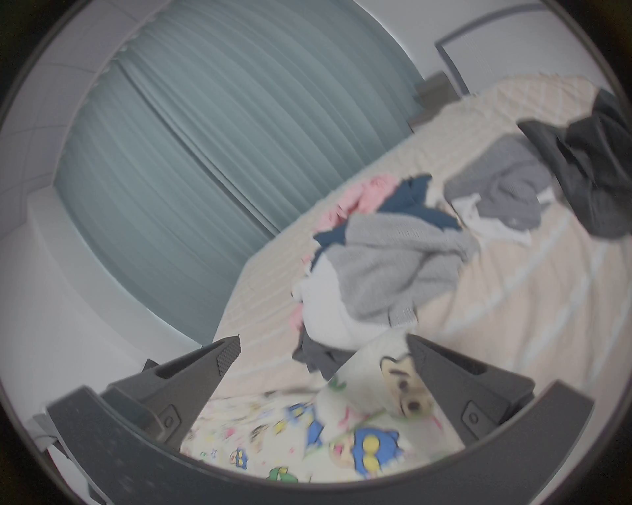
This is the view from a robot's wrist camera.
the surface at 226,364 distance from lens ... 74 mm.
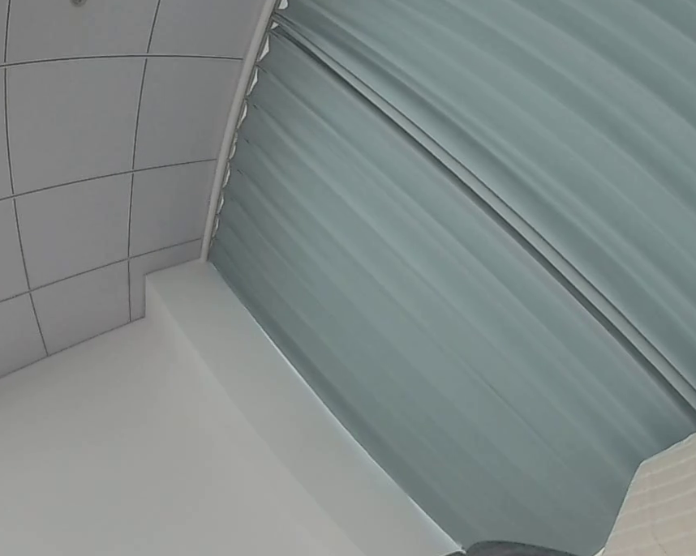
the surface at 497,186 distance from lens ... 1383 mm.
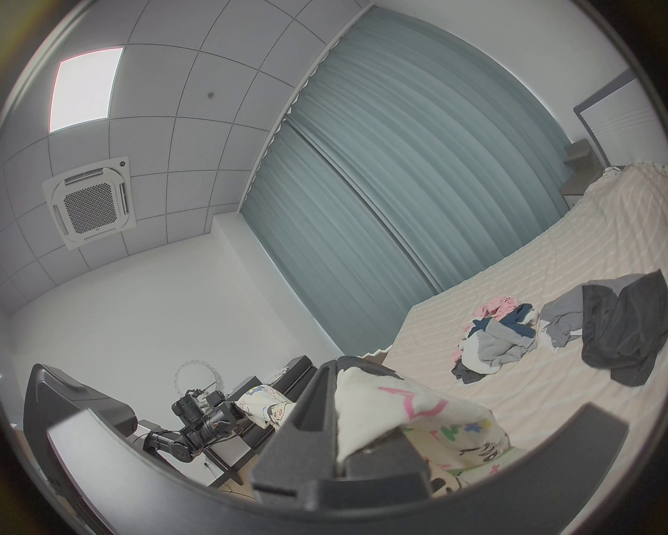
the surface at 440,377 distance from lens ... 611 mm.
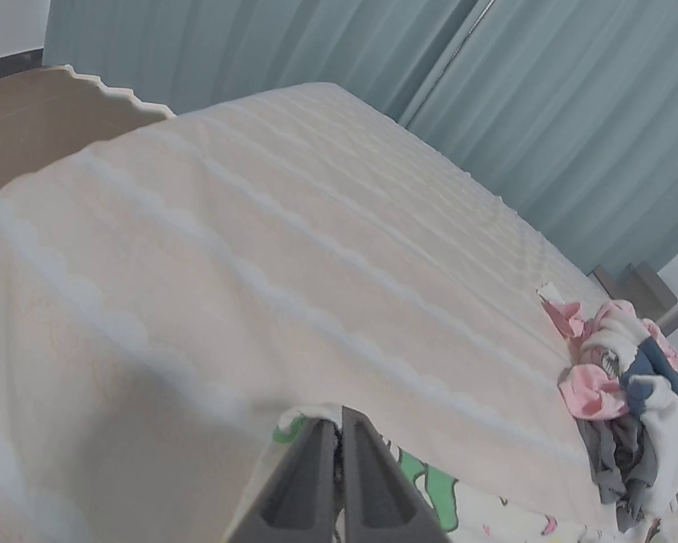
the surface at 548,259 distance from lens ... 672 mm.
